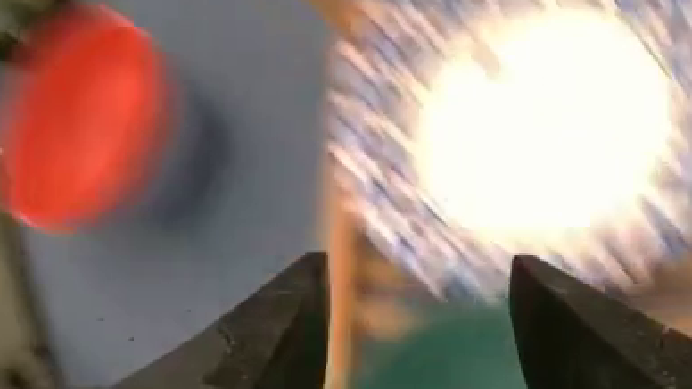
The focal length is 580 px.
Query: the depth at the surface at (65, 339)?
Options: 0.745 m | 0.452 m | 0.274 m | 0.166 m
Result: 0.452 m
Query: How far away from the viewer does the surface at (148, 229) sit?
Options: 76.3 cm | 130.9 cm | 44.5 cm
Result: 44.5 cm
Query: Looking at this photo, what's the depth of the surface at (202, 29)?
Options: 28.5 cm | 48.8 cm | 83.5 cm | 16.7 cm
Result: 48.8 cm
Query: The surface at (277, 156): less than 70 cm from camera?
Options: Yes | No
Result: Yes
